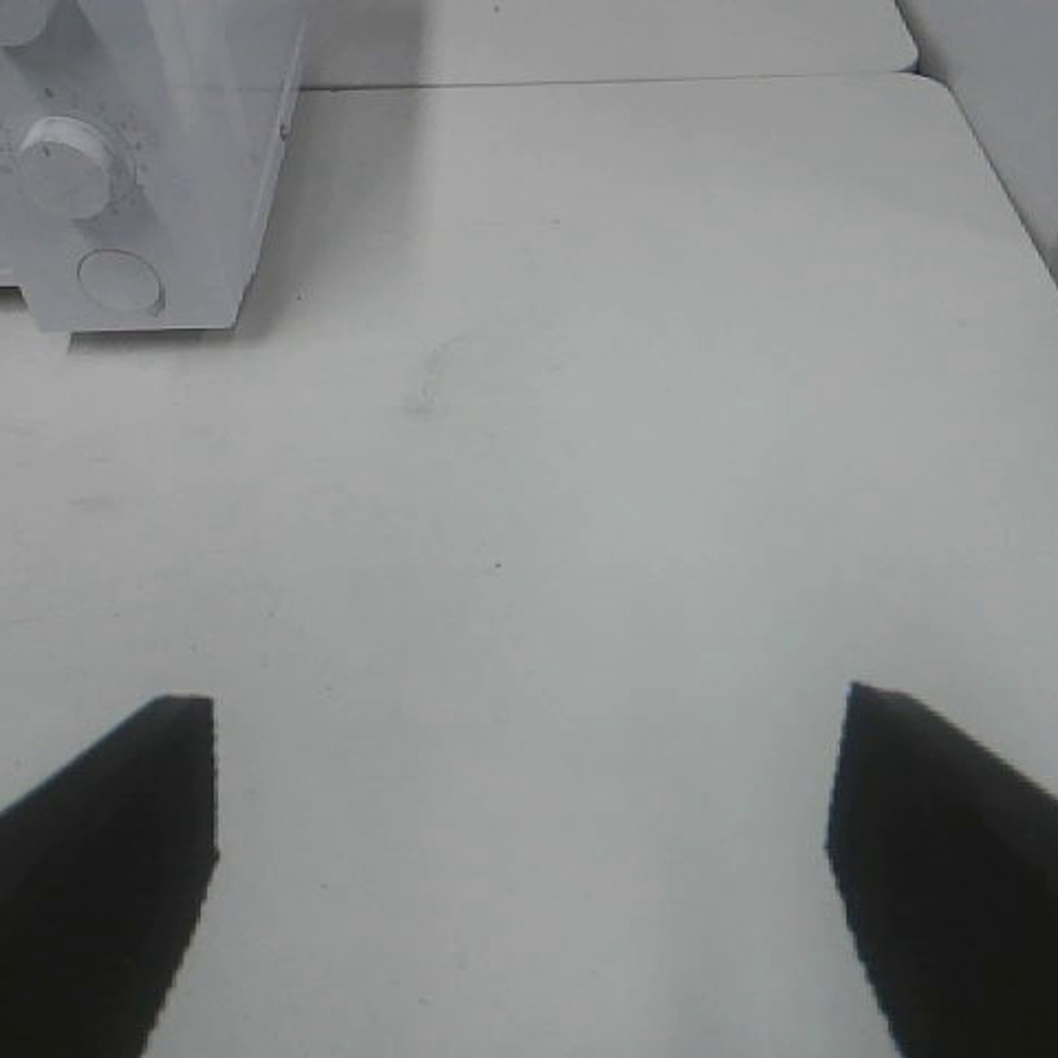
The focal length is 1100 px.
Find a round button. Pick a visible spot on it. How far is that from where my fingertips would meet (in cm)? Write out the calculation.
Where the fingertips would meet: pixel (526, 770), depth ≈ 12.0 cm
Round button: pixel (120, 281), depth ≈ 49.8 cm
Forward = object depth - fingertip depth = 49.8 - 12.0 = 37.8 cm
Right of the fingertips ≈ -18.2 cm
Down from the fingertips ≈ -12.3 cm
Total distance = √(forward² + right² + down²) = √(37.8² + (-18.2)² + (-12.3)²) = 43.7 cm
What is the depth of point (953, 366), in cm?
51.6
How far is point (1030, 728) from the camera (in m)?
0.388
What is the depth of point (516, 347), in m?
0.532
